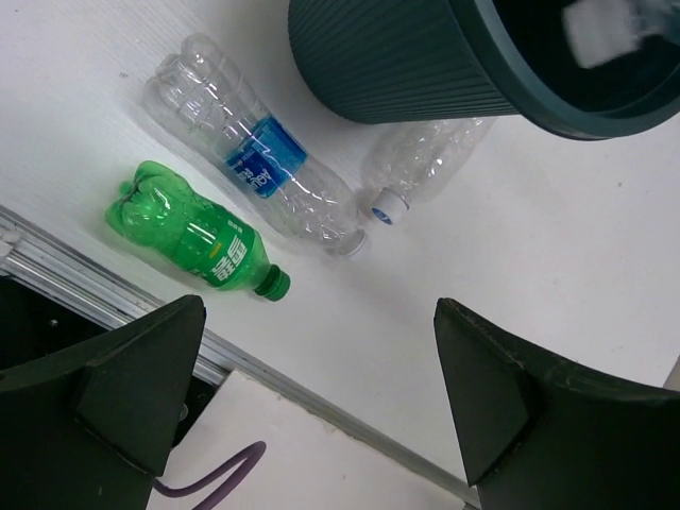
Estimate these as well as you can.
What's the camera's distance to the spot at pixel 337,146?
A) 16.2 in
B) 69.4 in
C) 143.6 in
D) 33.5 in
A
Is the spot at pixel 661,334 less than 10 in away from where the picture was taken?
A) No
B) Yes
A
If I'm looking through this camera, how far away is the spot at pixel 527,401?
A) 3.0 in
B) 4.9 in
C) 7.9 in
A
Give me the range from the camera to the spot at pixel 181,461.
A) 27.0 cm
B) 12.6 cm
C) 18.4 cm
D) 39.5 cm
D
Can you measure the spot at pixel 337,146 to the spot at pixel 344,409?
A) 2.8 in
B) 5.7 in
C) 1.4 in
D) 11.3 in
D
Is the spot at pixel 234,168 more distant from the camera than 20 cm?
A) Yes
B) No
A
